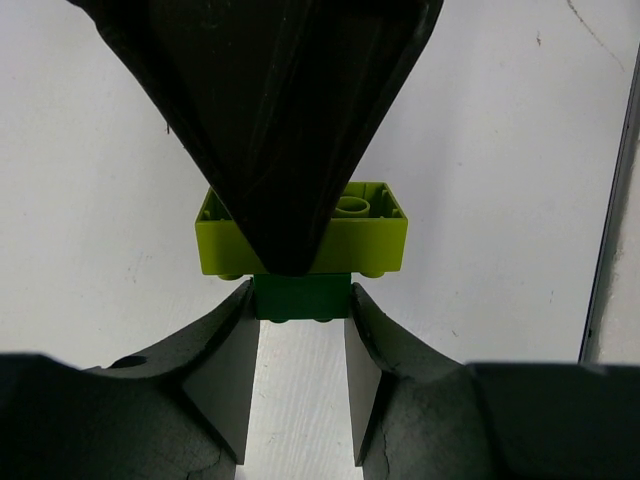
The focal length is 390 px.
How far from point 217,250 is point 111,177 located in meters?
0.267

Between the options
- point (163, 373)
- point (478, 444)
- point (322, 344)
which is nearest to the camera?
point (478, 444)

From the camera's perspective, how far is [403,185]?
33.8 centimetres

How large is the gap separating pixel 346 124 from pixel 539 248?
0.310m

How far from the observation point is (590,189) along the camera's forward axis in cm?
34.2

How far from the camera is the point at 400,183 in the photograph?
338 mm

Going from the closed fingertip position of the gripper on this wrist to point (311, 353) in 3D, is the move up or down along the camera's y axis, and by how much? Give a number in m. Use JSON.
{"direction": "down", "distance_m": 0.075}

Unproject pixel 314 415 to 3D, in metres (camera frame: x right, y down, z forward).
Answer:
(-0.003, 0.144, 0.324)

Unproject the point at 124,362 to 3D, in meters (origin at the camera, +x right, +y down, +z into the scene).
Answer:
(-0.036, 0.022, 0.073)

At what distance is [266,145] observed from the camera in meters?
0.091

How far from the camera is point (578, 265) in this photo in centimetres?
33.7

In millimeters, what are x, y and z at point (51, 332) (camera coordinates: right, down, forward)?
(-224, 75, 324)

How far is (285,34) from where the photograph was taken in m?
0.078

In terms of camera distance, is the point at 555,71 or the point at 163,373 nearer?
the point at 163,373

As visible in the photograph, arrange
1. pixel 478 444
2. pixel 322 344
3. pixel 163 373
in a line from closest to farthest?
pixel 478 444 < pixel 163 373 < pixel 322 344

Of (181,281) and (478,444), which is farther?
(181,281)

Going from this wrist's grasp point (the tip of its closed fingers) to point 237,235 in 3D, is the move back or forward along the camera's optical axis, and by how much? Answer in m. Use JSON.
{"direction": "back", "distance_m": 0.033}

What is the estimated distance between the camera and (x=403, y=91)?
34.4 centimetres

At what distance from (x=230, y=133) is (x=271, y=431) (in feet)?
0.974

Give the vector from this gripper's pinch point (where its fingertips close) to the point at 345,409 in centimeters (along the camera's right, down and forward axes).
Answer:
(2.8, 12.1, 17.6)

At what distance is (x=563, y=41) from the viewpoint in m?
0.350

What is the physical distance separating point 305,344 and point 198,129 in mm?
266

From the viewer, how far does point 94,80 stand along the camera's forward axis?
0.339 m

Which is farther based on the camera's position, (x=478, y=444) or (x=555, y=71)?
(x=555, y=71)

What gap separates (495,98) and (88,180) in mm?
363

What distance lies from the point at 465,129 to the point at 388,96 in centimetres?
28.9

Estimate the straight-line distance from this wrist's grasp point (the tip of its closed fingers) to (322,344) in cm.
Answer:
19.1
